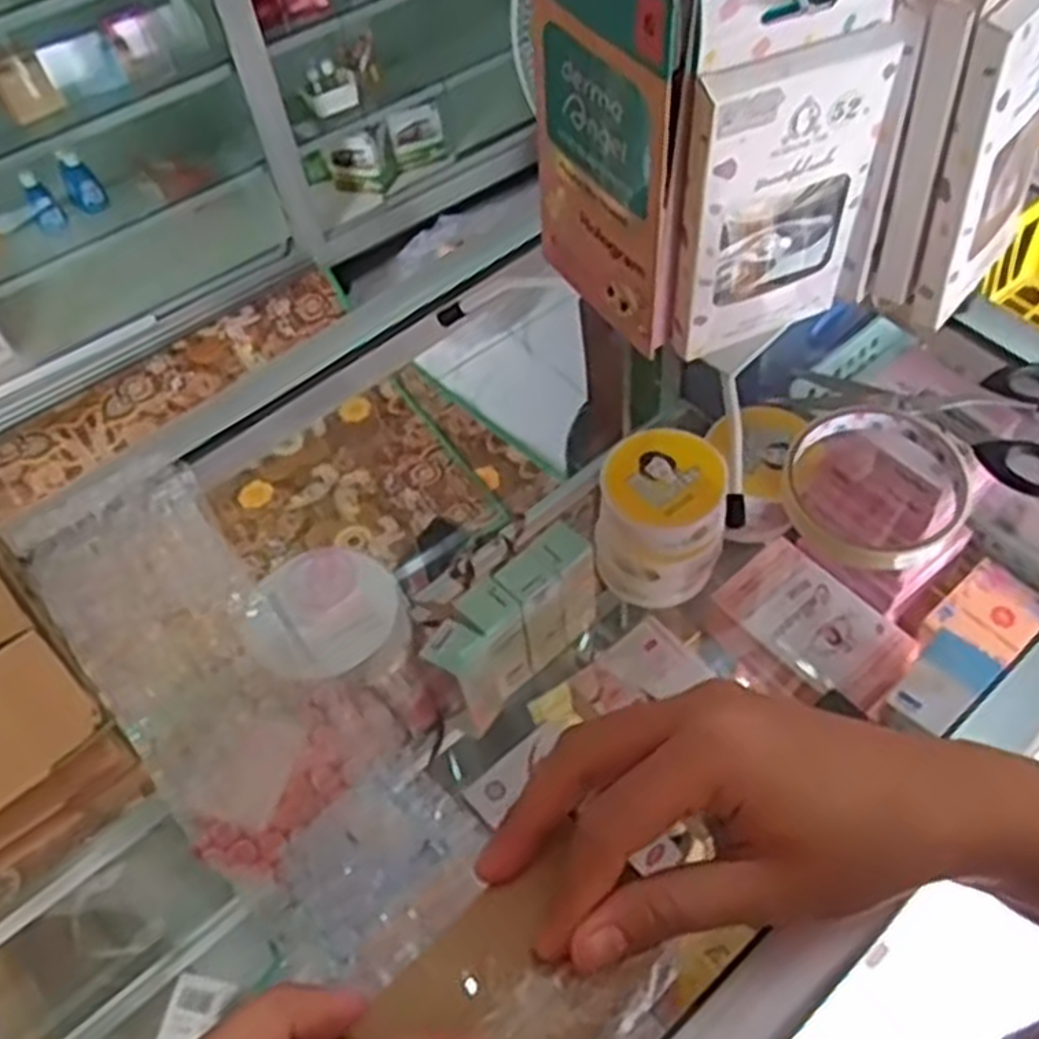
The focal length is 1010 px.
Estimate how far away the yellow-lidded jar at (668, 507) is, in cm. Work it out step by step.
Opposite edges: (660, 427), (660, 610)
Physical size ≈ 12.5 cm
Size in the image = 610 - 427 = 183 px
Distance from the camera = focal length × physical size / size in the image = 1010 × 12.5 / 183 = 69.0 cm
